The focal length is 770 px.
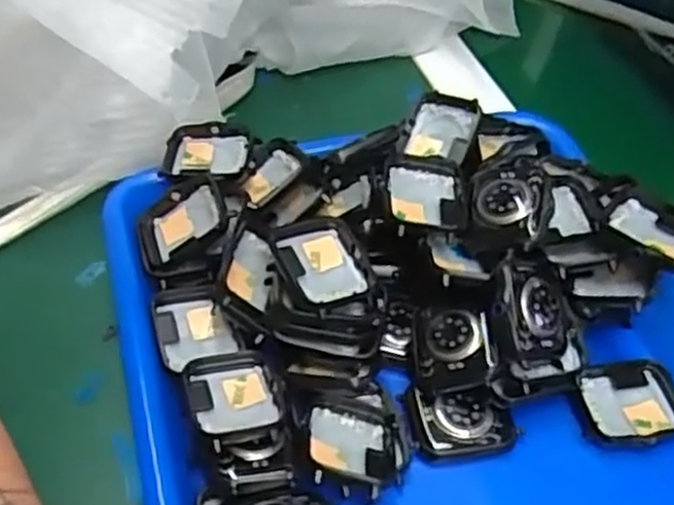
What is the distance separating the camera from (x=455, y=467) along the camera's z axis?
0.32 metres

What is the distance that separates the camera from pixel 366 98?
20.80 inches

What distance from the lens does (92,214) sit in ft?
1.29

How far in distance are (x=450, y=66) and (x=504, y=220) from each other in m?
0.23

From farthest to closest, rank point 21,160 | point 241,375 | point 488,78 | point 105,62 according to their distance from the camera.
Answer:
point 488,78
point 21,160
point 105,62
point 241,375

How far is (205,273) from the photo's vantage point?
1.176 ft

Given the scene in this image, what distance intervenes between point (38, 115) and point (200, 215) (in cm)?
11.8

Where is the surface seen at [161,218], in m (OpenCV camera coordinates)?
(-0.085, -0.016, 0.370)

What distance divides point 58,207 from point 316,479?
0.20m

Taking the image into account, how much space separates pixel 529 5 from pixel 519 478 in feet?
1.28

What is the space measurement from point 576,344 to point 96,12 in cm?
26.8

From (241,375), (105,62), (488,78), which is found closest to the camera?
(241,375)

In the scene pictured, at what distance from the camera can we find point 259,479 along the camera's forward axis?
11.42 inches

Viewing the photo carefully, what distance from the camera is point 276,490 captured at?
289 millimetres

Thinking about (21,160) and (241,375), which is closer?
(241,375)

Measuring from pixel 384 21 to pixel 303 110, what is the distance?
0.269 feet

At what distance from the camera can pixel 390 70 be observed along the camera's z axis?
1.690ft

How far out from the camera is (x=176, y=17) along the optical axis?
37.2 cm

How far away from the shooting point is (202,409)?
0.30m

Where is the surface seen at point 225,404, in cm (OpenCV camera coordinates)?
(-4.5, 6.2, 31.1)

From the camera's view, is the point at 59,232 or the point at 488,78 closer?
the point at 59,232

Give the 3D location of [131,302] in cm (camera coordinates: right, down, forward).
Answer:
(-9.4, 2.3, 34.7)

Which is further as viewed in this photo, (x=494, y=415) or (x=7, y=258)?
(x=7, y=258)
